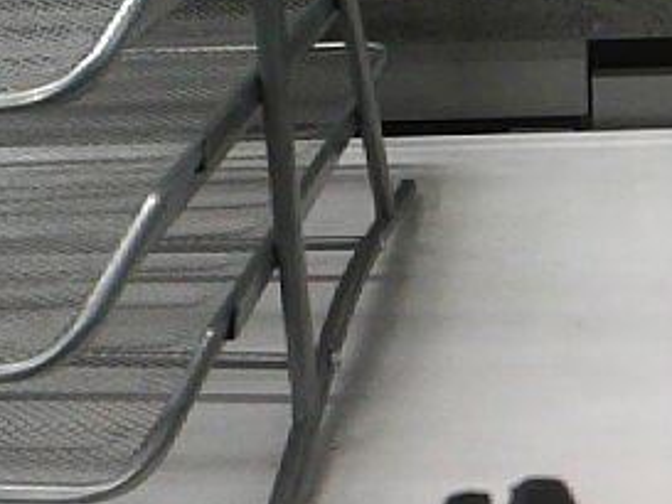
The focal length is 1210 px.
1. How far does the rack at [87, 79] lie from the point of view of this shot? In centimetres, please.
33.3
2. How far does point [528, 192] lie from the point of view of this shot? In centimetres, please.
62.8
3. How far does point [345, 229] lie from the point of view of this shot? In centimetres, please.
59.3
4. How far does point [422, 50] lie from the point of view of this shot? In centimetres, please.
69.3
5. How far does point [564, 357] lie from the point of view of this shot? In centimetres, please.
48.4
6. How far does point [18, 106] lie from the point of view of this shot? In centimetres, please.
33.4
